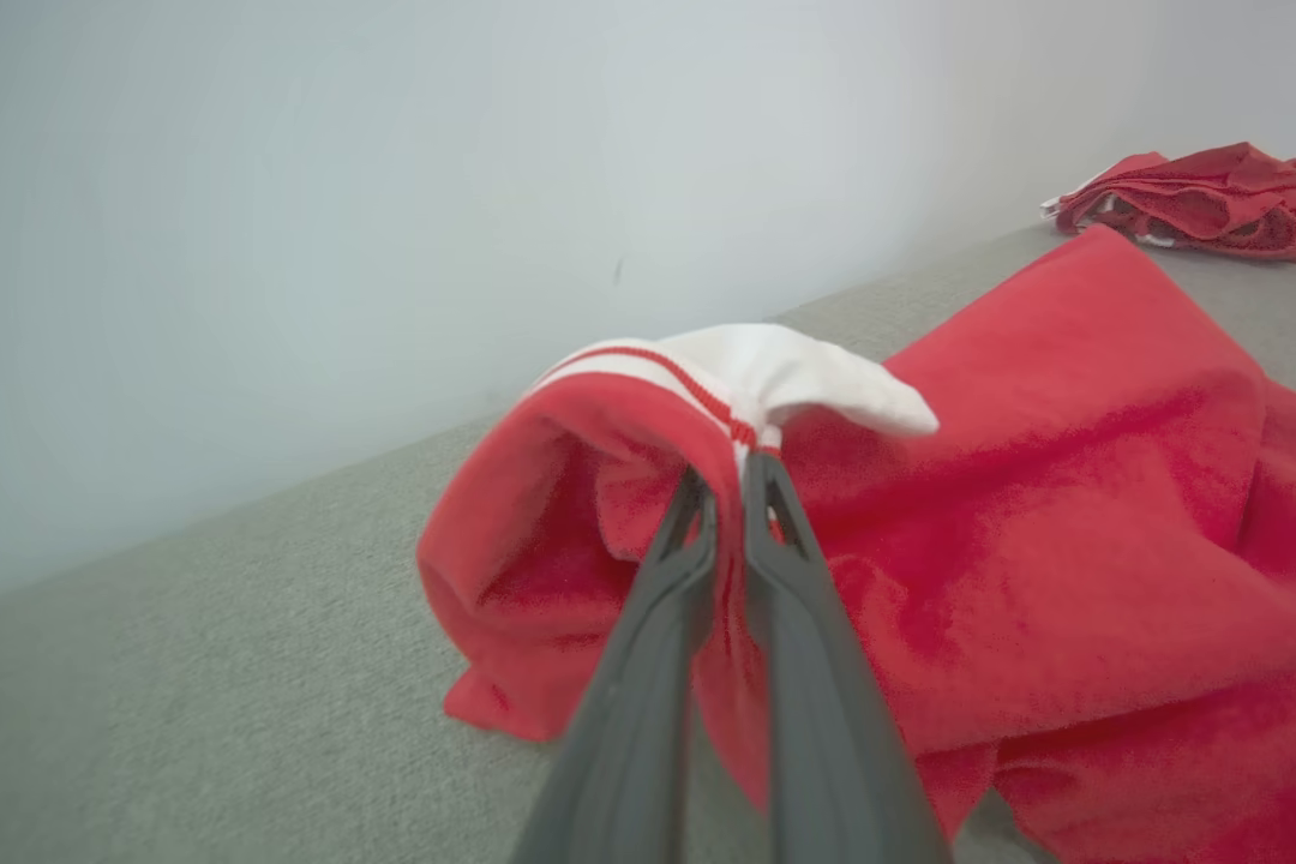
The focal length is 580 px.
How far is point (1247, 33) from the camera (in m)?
0.64
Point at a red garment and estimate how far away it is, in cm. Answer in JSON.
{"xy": [1236, 202], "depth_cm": 33.4}
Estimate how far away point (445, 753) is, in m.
0.16
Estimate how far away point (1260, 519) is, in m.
0.17
